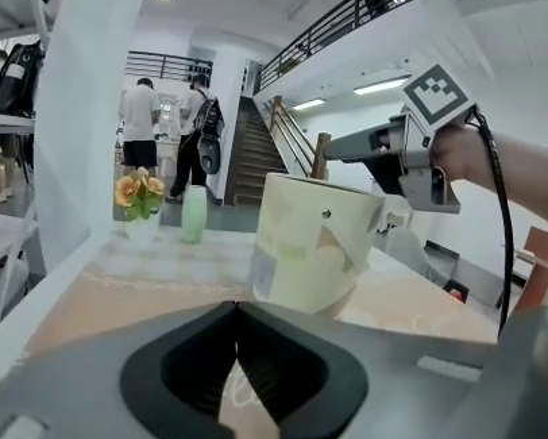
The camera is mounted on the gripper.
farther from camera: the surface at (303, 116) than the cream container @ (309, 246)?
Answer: Yep.
